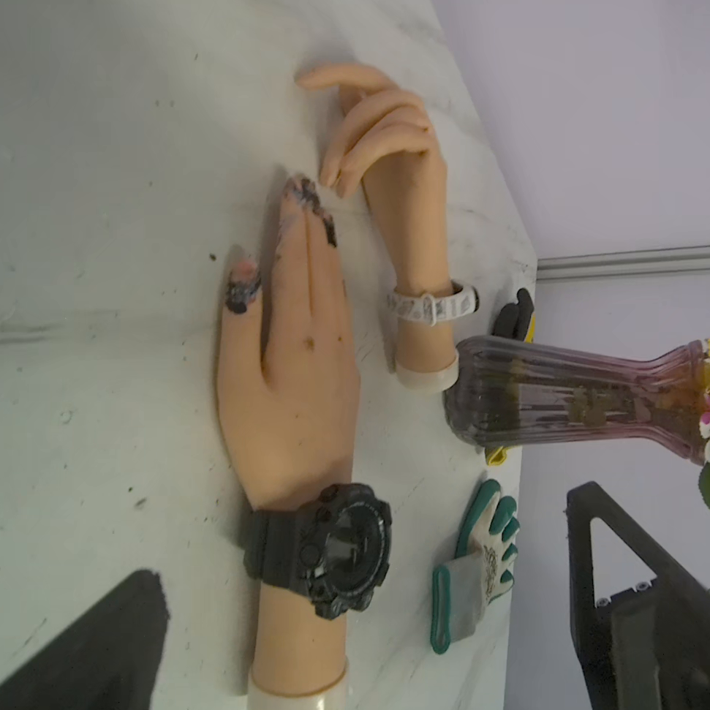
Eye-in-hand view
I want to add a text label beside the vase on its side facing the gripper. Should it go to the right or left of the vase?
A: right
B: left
B
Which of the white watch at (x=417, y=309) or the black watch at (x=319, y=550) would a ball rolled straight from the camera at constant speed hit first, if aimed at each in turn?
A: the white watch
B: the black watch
B
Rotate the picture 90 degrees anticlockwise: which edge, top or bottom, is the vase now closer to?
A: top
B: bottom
A
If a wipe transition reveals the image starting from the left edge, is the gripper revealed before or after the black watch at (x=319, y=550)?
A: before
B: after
B
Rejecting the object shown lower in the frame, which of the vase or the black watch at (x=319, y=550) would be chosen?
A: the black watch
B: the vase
B
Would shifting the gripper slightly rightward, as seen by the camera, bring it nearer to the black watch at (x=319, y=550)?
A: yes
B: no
B
